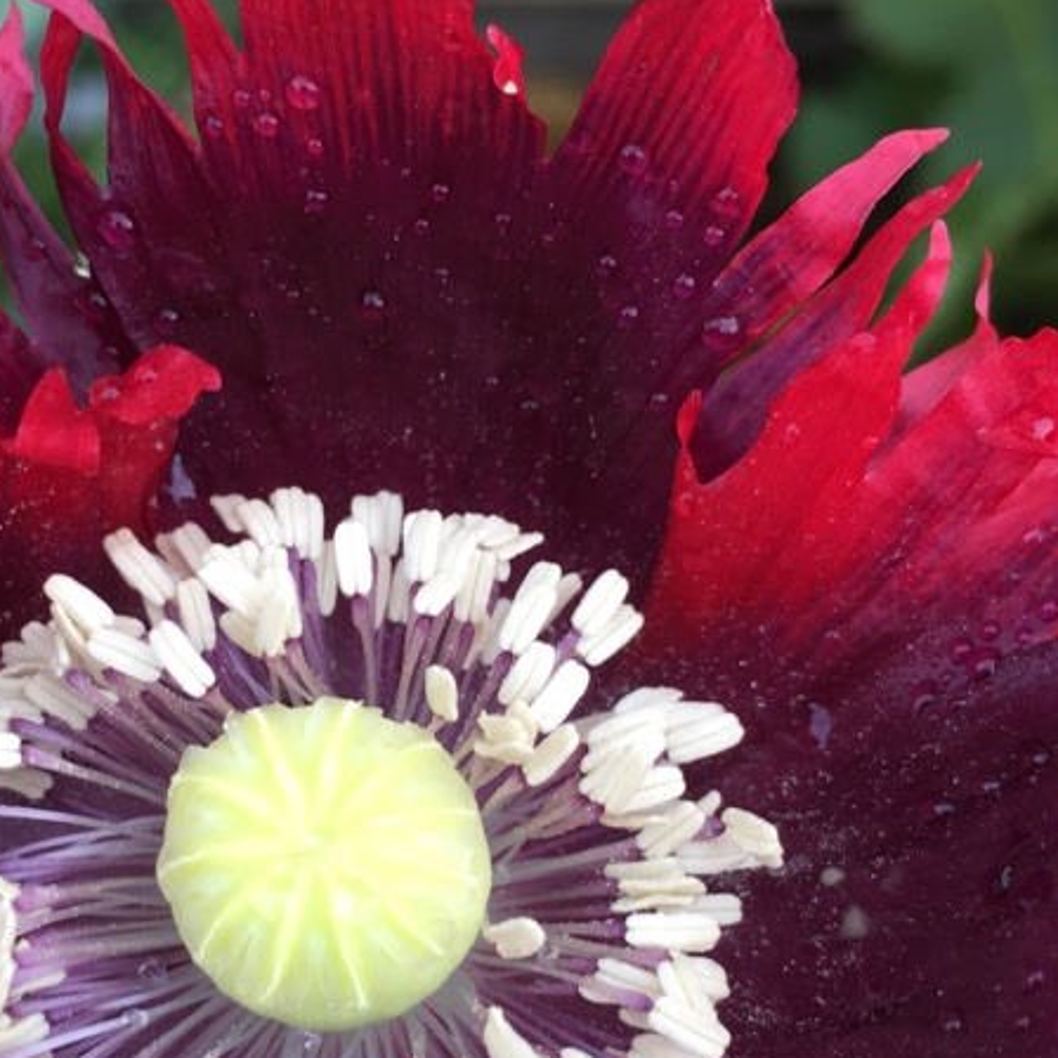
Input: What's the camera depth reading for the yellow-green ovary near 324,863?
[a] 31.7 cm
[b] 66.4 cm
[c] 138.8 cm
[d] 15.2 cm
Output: [d]
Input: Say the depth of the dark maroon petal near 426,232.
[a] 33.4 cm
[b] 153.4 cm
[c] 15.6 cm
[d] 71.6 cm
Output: [c]
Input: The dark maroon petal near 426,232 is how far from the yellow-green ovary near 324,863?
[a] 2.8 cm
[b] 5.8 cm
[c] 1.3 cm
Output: [a]
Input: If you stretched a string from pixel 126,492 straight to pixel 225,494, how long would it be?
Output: 0.8 cm
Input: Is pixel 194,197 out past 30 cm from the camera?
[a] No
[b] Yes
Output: [a]
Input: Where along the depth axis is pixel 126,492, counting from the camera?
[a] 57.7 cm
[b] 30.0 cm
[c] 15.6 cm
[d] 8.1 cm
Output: [c]
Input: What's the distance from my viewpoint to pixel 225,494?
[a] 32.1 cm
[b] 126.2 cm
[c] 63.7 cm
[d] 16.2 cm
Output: [d]
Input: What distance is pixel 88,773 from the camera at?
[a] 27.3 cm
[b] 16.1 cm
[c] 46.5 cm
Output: [b]
